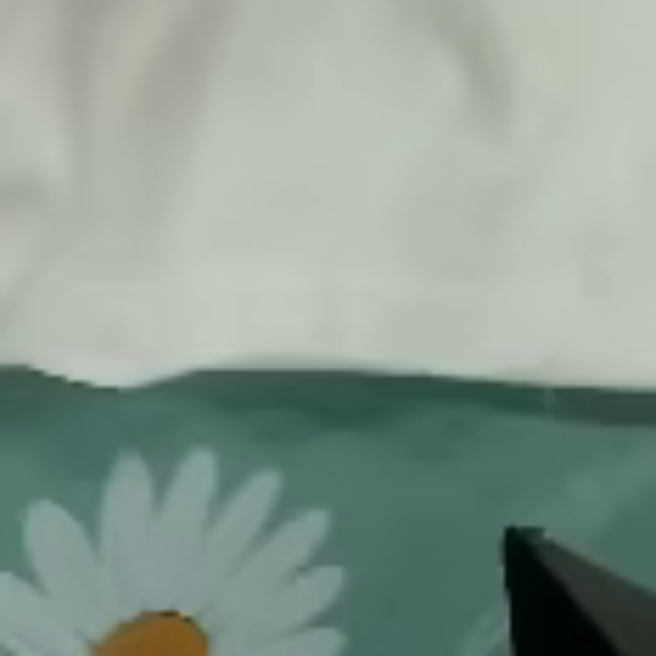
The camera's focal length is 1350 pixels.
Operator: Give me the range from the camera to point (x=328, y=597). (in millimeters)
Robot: 355 mm
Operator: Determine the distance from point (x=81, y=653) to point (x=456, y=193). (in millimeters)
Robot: 148 mm
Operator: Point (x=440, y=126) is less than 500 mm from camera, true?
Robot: yes
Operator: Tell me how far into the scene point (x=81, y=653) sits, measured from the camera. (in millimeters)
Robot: 314 mm
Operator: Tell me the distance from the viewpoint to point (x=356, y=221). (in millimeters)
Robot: 333 mm
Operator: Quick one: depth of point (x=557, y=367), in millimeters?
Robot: 386 mm
